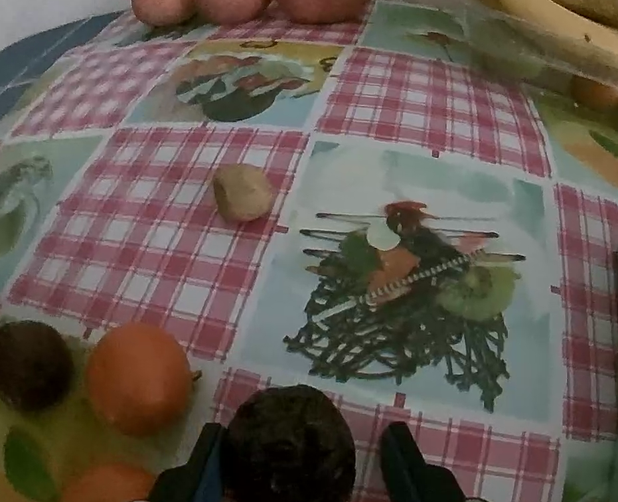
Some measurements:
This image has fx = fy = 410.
What's the distance from my viewpoint to the point at (163, 360), in cm? Digits only.
Answer: 11.3
Which is further off, the avocado at (291, 477) or the bench at (183, 246)?
Answer: bench
Depth to the point at (478, 358), please. (Unit: cm) Digits only.
Answer: 13.3
Which sits further from the lens, the point at (202, 72) or the point at (64, 457)?
Answer: point at (202, 72)
